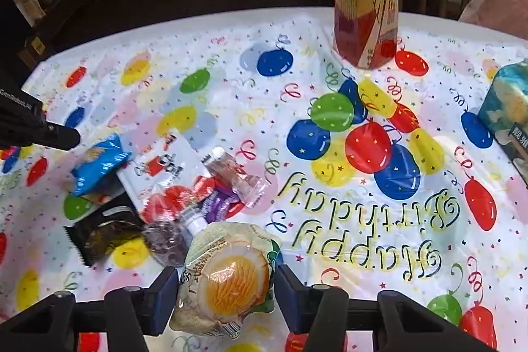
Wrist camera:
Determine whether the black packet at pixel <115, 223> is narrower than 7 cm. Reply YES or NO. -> YES.
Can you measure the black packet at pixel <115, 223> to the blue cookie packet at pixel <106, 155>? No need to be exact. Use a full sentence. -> A string stretched from the black packet at pixel <115, 223> to the blue cookie packet at pixel <106, 155> would measure 7 cm.
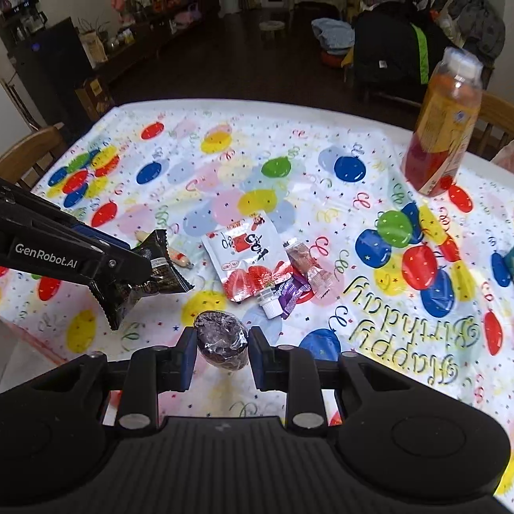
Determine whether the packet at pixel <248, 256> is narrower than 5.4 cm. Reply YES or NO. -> NO.
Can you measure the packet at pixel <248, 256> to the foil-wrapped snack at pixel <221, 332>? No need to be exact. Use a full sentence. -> A string stretched from the packet at pixel <248, 256> to the foil-wrapped snack at pixel <221, 332> would measure 13 cm.
